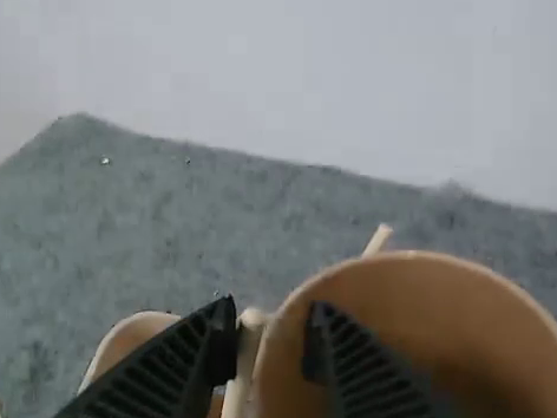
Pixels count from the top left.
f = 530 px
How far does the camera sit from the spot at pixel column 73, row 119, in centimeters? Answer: 62.5
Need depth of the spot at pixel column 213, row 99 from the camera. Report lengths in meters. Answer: 0.502
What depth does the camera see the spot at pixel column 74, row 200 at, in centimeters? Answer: 52.7
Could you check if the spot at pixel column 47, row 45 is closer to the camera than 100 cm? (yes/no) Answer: Yes.
